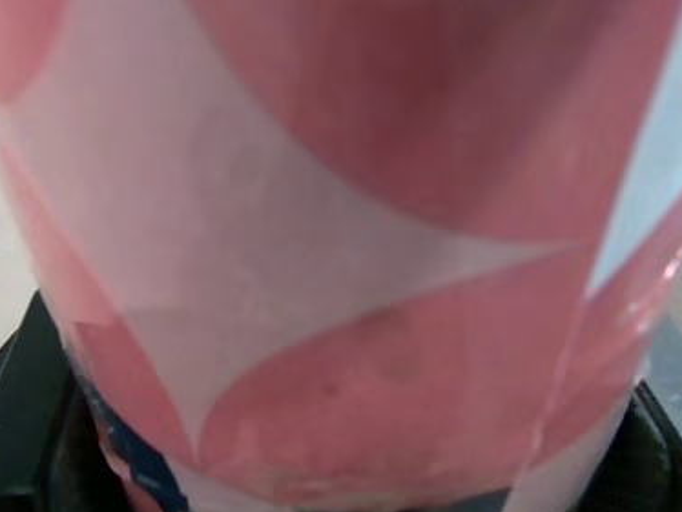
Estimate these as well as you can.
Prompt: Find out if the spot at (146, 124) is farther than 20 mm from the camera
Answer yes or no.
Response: Yes.

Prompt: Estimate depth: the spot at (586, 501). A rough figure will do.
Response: 73 mm.

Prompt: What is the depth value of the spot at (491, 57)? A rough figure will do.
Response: 45 mm.

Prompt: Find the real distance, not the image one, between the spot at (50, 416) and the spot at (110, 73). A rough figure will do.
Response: 32 mm.

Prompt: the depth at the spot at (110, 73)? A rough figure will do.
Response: 46 mm.

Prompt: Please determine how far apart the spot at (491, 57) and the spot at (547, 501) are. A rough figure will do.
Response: 41 mm.

